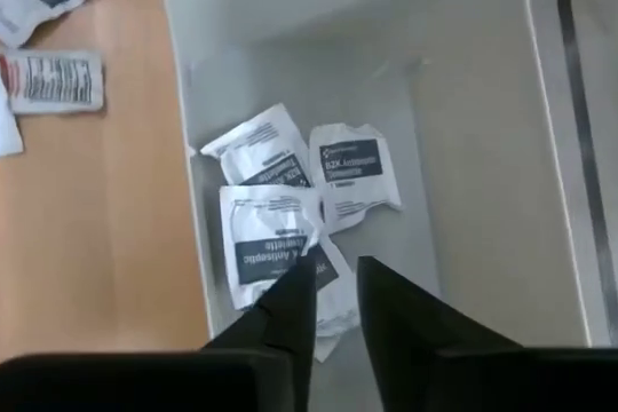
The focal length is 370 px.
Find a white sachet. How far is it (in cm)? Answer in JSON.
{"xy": [353, 175], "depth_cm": 20.2}
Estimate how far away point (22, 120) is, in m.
0.162
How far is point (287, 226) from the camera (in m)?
0.185
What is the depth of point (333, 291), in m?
0.188
